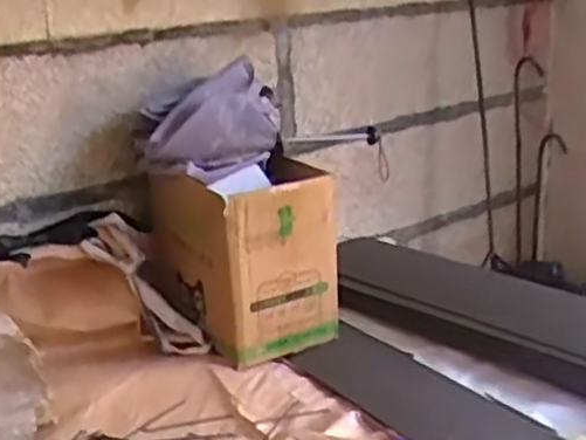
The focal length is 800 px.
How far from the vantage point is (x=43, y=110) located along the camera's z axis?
3.677 feet

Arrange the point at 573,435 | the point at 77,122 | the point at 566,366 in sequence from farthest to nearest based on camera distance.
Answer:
the point at 77,122, the point at 566,366, the point at 573,435

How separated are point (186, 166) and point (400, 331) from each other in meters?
0.408

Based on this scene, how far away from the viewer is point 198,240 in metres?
1.110

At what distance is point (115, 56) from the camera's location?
118.0 centimetres

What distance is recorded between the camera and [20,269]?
3.617 ft

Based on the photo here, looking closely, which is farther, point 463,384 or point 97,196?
point 97,196

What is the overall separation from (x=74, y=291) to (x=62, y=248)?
65mm

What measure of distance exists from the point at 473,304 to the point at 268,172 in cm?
36.1

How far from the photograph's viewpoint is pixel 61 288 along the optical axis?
1.130 metres

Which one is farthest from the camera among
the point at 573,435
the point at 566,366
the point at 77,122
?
the point at 77,122

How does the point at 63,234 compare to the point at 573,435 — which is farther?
the point at 63,234

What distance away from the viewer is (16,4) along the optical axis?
39.32 inches

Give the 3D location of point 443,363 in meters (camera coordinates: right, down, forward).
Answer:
(0.208, 0.197, 1.105)

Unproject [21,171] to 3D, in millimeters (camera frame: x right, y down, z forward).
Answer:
(-387, -69, 1125)

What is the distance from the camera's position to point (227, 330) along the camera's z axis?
1.101 metres

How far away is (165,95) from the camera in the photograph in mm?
1283

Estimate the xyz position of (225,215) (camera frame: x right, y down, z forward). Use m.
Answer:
(-0.087, -0.005, 1.021)

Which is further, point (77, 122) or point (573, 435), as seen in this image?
point (77, 122)

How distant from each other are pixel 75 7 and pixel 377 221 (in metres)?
0.858

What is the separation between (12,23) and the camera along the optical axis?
101.4cm

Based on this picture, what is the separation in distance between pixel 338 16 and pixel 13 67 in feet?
2.022

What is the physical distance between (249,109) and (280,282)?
0.245 metres
